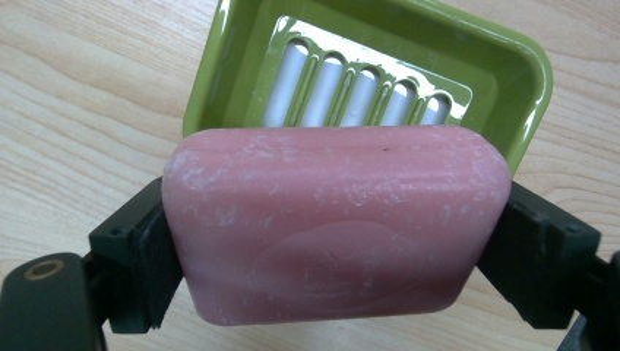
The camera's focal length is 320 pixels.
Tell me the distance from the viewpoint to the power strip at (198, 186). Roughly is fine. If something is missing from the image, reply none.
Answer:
none
